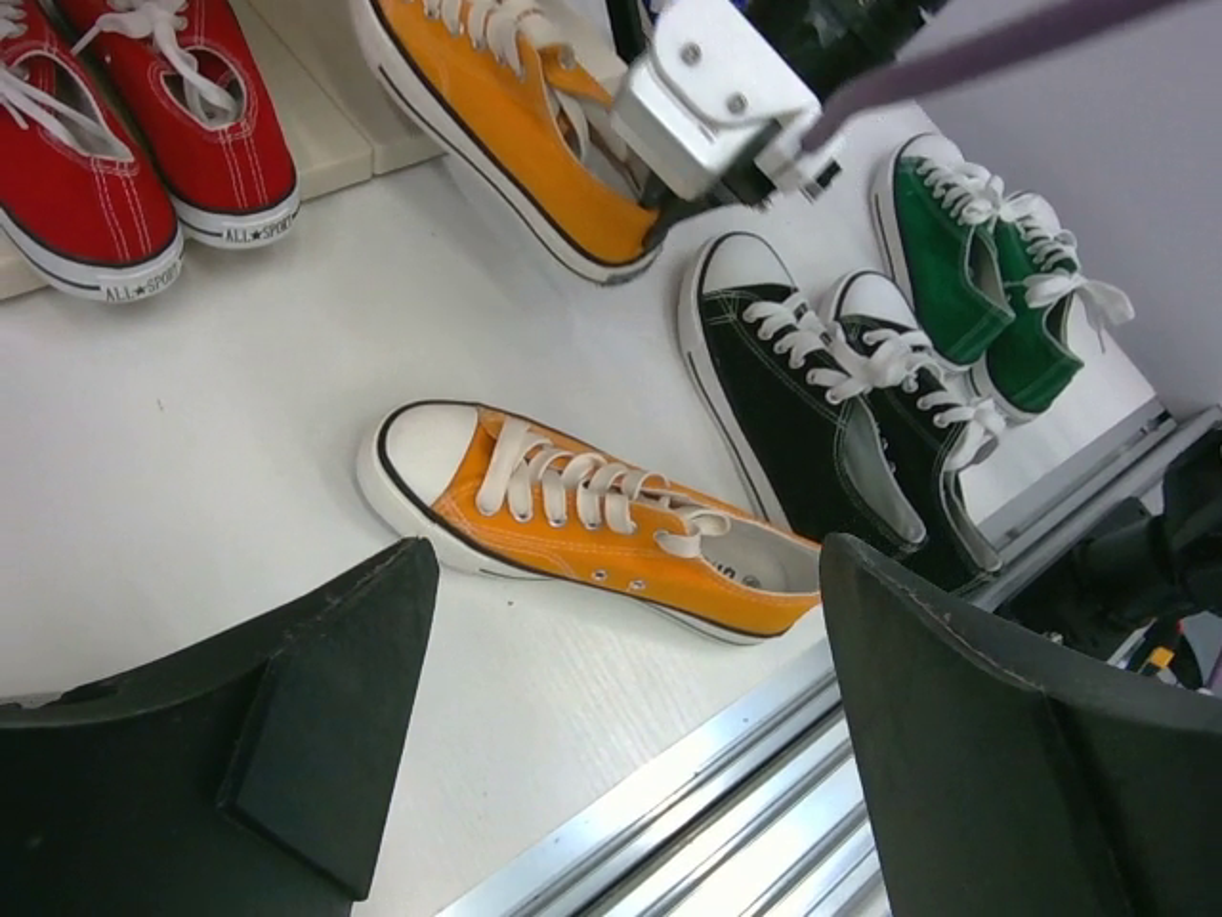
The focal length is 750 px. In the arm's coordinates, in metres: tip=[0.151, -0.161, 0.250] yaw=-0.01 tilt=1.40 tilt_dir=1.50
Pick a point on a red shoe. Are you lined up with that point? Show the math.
Red shoe: at (176, 58)
Where the gripper would land if lowered straight down: (454, 739)
Error right in the picture: about -0.184 m
Error up in the picture: about 0.290 m
Picture right, in the arm's axes = (cos(yaw), sin(yaw)) = (cos(-0.01), sin(-0.01)) = (1.000, -0.010)
Picture up, in the arm's axes = (-sin(yaw), cos(yaw)) = (0.010, 1.000)
Move = error right * picture right + error up * picture up = -0.184 * (1.000, -0.010) + 0.290 * (0.010, 1.000) = (-0.181, 0.292) m
Goal = tip + move = (0.151, -0.161) + (-0.181, 0.292) = (-0.030, 0.131) m
Distance to move = sqrt((-0.181)^2 + 0.292^2) = 0.344 m
Lined up (within 0.02 m)? 0.344 >= 0.02, so no
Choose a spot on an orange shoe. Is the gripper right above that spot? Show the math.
Orange shoe: at (516, 501)
Where the gripper would land if lowered straight down: (454, 739)
Error right in the picture: about 0.010 m
Error up in the picture: about 0.100 m
Picture right, in the arm's axes = (cos(yaw), sin(yaw)) = (cos(-0.01), sin(-0.01)) = (1.000, -0.010)
Picture up, in the arm's axes = (-sin(yaw), cos(yaw)) = (0.010, 1.000)
Move = error right * picture right + error up * picture up = 0.010 * (1.000, -0.010) + 0.100 * (0.010, 1.000) = (0.011, 0.100) m
Goal = tip + move = (0.151, -0.161) + (0.011, 0.100) = (0.162, -0.061) m
Distance to move = sqrt(0.011^2 + 0.100^2) = 0.101 m
Lined up (within 0.02 m)? 0.101 >= 0.02, so no
